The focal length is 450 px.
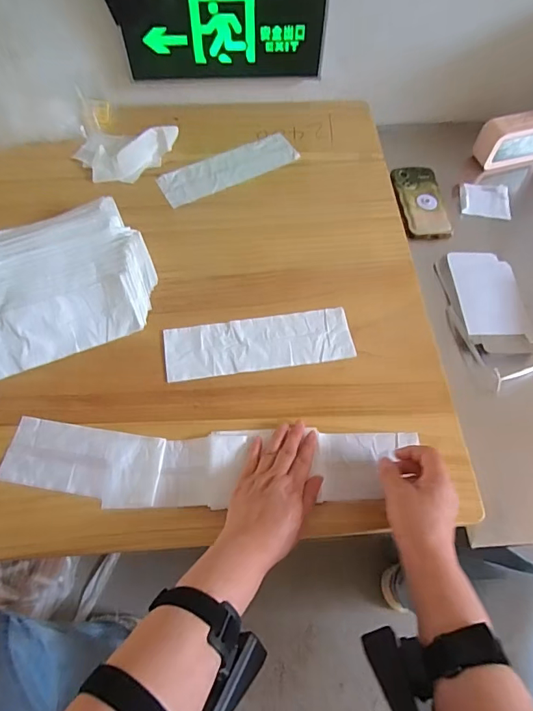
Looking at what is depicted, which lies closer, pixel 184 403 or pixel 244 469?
pixel 244 469

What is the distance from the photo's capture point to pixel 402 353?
0.623 m

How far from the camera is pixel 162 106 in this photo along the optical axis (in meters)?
0.835

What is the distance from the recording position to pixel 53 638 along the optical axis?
2.017 feet

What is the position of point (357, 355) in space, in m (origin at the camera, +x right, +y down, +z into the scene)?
(0.124, 0.000, 0.620)

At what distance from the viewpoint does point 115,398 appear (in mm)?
591

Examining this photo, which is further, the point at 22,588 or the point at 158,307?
the point at 22,588

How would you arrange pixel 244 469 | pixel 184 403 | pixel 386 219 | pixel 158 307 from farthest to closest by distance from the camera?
1. pixel 386 219
2. pixel 158 307
3. pixel 184 403
4. pixel 244 469

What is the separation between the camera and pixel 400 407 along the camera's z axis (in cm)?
58.2

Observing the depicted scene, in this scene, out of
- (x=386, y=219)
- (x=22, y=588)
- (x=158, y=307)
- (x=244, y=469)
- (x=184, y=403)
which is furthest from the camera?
(x=22, y=588)

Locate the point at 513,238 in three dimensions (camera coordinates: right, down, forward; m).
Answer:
(0.595, -0.281, 1.094)

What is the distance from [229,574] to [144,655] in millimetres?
93

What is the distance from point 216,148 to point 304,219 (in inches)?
9.61

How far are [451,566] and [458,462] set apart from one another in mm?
166

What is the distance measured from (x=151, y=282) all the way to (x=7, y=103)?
0.418m

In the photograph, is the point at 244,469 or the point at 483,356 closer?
the point at 244,469

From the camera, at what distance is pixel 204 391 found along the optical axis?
23.13 inches

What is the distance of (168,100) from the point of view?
32.77 inches

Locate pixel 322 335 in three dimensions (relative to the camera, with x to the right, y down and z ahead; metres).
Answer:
(0.077, -0.028, 0.629)

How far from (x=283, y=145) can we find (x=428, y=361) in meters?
0.468

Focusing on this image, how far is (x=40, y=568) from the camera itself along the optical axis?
2.768 ft

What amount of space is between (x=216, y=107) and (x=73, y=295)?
495 millimetres

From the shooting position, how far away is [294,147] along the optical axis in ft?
2.668
